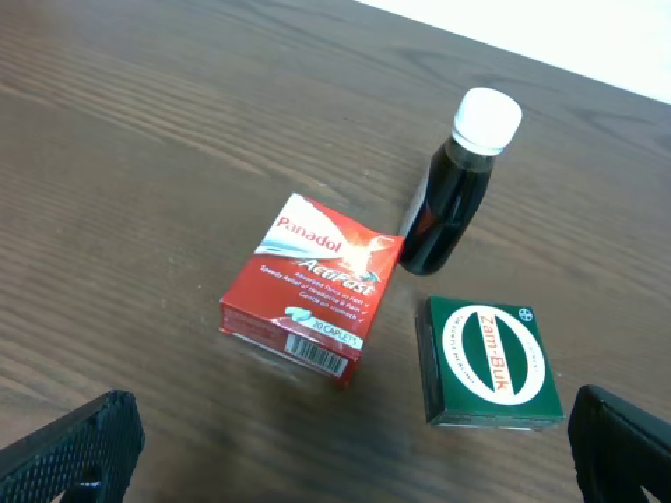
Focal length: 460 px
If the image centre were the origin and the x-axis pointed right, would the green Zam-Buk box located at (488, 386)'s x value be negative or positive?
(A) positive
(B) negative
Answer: A
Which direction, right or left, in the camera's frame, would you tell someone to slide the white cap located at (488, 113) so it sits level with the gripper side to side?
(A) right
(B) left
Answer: B
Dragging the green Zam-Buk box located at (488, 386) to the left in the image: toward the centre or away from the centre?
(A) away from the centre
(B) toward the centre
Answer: B
